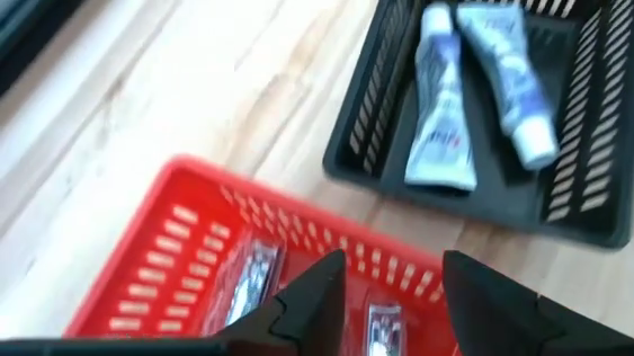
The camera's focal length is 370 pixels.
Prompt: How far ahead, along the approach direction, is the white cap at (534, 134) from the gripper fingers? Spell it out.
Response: Seven centimetres

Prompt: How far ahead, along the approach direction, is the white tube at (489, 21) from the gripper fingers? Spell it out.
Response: Twelve centimetres

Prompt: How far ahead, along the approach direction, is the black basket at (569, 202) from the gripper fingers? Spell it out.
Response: Five centimetres

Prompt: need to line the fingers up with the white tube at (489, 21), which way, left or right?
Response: Right

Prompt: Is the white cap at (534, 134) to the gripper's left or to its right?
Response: Right

